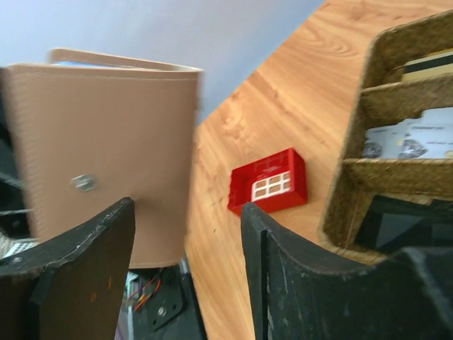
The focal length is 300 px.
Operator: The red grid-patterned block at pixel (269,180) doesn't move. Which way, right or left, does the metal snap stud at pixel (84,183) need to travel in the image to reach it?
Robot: right
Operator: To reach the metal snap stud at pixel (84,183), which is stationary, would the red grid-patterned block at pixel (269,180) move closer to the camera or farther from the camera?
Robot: closer
